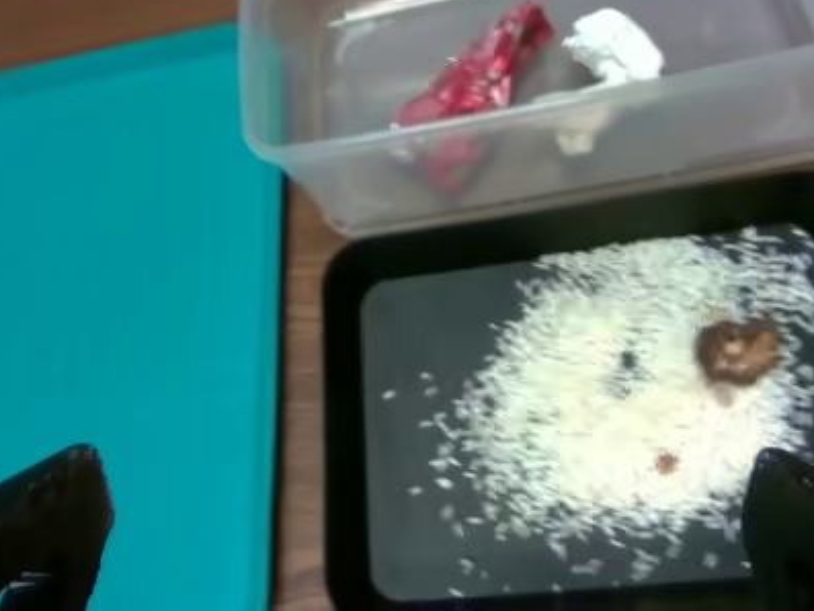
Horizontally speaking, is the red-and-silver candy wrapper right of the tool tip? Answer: yes
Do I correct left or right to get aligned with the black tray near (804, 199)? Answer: Hmm, right.
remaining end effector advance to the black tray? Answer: 24.5 cm along the approach axis.
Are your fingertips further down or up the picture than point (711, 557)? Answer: The fingertips are further up in the picture.
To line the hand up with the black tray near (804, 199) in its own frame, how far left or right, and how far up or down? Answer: You'd move 19.3 cm to the right and 5.0 cm down.
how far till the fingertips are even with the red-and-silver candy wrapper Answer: Roughly 33.7 cm ahead of the tips.
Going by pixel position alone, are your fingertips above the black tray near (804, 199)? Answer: No.
